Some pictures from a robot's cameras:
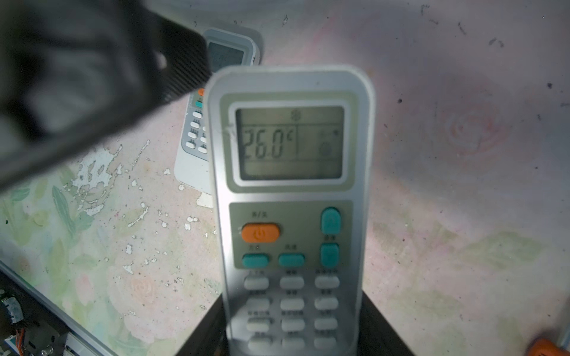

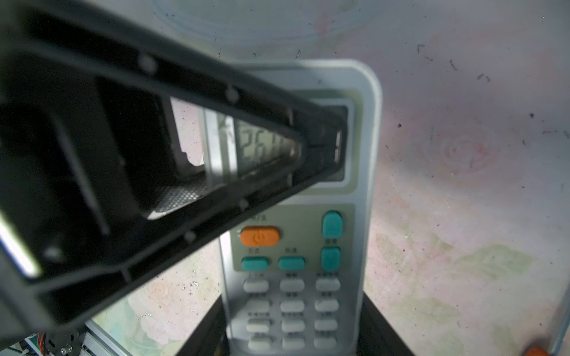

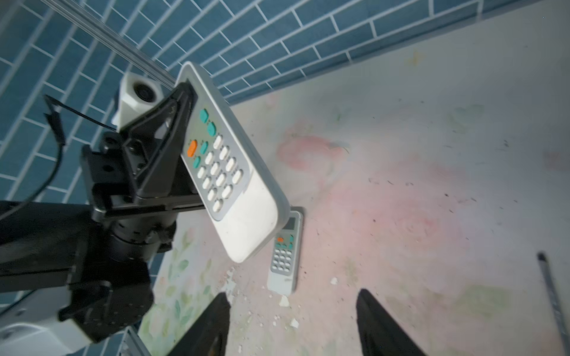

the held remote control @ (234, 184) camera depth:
122 mm
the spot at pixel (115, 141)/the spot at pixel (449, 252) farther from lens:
the spot at pixel (449, 252)
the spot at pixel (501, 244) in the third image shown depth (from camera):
221 mm
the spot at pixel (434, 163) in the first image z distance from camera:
162 mm
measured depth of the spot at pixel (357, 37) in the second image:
188 mm
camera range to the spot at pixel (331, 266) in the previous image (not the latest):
71 mm
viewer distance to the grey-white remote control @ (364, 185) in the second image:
67 mm
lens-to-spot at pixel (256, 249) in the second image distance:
71 mm
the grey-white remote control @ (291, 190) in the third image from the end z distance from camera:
67 mm
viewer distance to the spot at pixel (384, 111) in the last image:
353 mm
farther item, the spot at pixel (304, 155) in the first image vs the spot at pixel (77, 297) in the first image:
the spot at pixel (77, 297) in the first image
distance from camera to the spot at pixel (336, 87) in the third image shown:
436 mm
